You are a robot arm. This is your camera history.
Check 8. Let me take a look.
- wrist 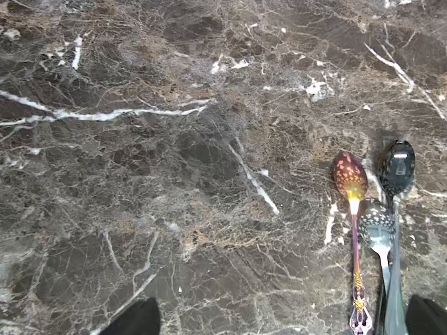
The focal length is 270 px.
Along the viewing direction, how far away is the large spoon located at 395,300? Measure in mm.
219 mm
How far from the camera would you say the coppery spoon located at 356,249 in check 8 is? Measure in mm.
238 mm
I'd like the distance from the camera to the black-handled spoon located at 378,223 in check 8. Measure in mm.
249 mm
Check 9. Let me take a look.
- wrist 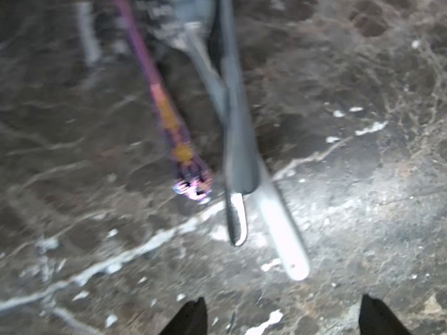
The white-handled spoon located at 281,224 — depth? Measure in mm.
149 mm
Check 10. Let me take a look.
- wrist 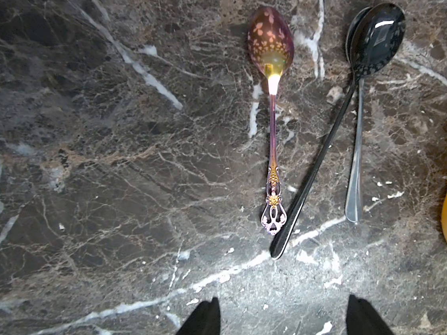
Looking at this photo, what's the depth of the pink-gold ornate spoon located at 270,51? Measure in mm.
188 mm
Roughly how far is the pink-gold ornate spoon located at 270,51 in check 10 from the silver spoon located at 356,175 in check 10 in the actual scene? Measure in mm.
120 mm
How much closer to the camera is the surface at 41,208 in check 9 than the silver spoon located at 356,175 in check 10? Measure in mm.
46 mm
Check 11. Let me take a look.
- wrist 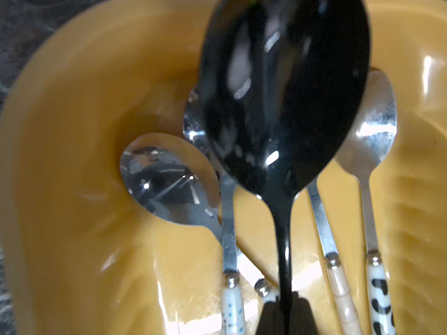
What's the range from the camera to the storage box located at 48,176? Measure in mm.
88 mm
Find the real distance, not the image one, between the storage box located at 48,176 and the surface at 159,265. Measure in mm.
77 mm
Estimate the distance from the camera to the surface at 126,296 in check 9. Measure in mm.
179 mm
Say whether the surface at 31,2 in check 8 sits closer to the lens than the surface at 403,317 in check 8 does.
no
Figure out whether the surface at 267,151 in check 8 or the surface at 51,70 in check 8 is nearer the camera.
the surface at 267,151 in check 8
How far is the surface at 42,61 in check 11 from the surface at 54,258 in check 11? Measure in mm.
52 mm
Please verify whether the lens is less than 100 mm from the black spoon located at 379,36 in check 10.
no
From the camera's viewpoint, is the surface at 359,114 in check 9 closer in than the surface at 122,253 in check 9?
yes
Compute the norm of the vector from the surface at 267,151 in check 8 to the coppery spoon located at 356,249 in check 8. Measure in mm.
128 mm
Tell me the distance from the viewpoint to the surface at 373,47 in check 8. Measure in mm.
306 mm
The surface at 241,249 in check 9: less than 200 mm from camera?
yes
